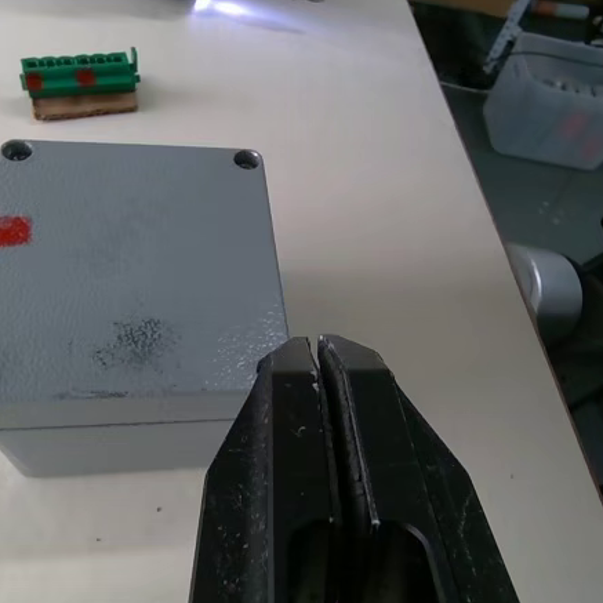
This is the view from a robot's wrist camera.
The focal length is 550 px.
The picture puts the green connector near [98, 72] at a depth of 229 mm.
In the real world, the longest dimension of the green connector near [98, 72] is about 48 mm.
